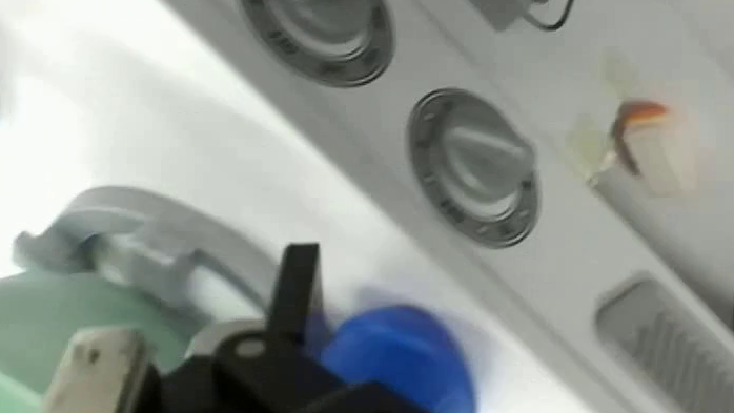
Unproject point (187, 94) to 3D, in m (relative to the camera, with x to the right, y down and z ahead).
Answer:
(-0.051, -0.032, 0.223)

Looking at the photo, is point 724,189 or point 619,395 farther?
point 724,189

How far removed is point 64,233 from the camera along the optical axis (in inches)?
11.55

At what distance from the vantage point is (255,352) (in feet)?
0.379

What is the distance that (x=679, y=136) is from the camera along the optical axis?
460mm

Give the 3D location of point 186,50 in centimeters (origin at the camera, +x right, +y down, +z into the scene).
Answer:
(-4.9, -4.3, 21.1)

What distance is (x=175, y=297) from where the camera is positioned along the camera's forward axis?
0.270 metres

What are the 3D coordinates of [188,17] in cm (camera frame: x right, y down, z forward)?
(-4.7, -5.1, 20.7)

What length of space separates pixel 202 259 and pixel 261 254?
0.020 m

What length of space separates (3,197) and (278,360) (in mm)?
251

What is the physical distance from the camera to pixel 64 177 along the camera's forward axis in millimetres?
287

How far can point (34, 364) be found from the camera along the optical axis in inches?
8.99

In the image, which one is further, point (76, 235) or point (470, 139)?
point (76, 235)

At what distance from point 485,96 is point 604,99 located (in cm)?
8.1

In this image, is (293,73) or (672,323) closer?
(293,73)

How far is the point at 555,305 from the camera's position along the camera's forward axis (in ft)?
0.844

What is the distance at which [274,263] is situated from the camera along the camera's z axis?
0.854 feet

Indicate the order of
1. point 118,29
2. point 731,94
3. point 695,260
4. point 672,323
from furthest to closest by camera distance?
point 695,260 > point 731,94 > point 672,323 > point 118,29

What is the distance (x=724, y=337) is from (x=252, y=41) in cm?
21.8

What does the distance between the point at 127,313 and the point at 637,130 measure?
1.082 ft

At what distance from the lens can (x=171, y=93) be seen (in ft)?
0.740

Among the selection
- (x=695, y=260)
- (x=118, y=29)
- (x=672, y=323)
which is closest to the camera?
(x=118, y=29)

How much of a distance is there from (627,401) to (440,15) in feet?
0.499
